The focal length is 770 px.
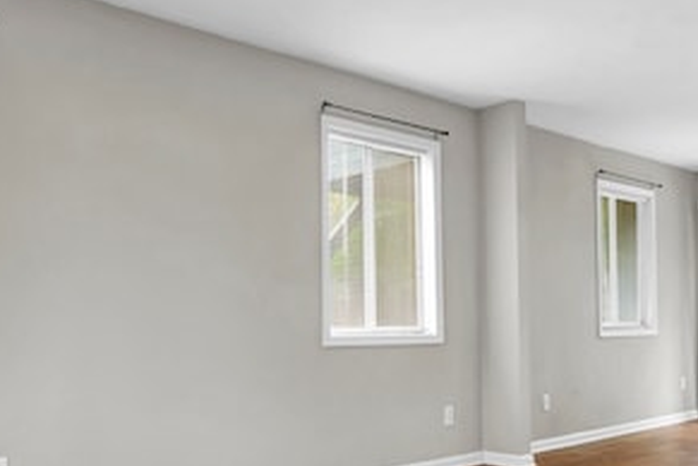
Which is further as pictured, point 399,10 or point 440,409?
point 440,409

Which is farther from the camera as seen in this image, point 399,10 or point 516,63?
point 516,63

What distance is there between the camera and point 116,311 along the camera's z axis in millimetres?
3614

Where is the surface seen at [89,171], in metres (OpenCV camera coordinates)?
(-1.20, -0.27, 3.61)

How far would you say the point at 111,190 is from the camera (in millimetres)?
3665

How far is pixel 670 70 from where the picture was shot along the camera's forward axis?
4.92 m

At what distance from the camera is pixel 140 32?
3897mm

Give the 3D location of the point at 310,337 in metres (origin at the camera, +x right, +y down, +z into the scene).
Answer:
(-0.22, 0.61, 4.42)

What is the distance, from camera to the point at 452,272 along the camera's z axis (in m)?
5.33

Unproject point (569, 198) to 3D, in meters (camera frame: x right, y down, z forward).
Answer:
(1.83, -0.27, 6.55)

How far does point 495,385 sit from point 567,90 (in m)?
2.04

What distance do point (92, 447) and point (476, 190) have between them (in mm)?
3265

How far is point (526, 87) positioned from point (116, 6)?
8.79 ft

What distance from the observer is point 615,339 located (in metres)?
6.82

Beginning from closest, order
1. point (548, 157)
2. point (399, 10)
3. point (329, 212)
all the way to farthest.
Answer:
point (399, 10) → point (329, 212) → point (548, 157)

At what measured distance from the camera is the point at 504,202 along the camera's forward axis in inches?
215

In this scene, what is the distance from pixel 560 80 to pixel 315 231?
189 cm

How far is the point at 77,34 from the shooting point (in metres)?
3.67

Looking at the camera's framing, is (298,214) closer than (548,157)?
Yes

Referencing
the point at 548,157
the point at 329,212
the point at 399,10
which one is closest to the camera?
the point at 399,10

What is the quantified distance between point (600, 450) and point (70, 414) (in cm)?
419

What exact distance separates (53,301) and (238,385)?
1092 mm

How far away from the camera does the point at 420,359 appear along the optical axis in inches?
200
